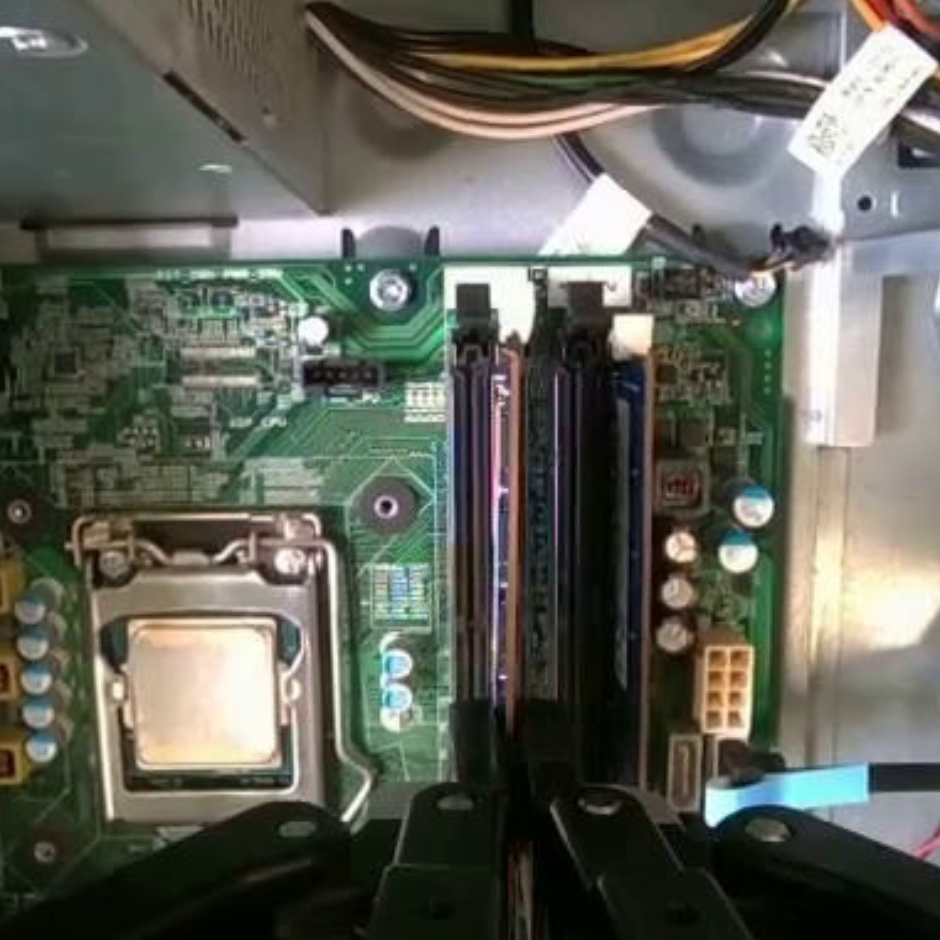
How wide is the square silver processor socket at 201,711, so I know how far to open the claw? -> 31 millimeters
Estimate, in the real 3D scene, the distance from the square silver processor socket at 201,711 to the motherboard at 43,568. -> 44 millimeters
